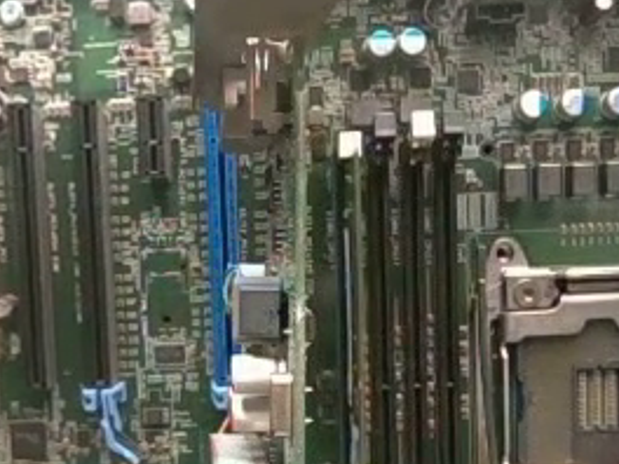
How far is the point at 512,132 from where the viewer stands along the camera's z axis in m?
0.299

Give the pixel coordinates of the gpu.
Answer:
(254, 451)

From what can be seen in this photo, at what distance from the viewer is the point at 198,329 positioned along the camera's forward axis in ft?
0.961

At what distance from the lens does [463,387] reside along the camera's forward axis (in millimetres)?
295

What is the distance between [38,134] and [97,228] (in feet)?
0.113

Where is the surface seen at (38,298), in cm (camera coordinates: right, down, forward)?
(-8.6, 2.1, 28.6)

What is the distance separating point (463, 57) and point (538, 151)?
0.037m

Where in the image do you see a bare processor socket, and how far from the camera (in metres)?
(585, 404), 0.298 metres

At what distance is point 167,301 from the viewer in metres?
0.292

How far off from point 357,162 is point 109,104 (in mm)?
81

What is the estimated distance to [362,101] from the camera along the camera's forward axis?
0.293 meters

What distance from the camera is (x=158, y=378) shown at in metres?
0.292

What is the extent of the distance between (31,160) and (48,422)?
0.277 feet

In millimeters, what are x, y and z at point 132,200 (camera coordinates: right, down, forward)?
(-57, -10, 292)

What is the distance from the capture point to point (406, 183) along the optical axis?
0.293 meters

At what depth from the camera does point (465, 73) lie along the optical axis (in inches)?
11.68
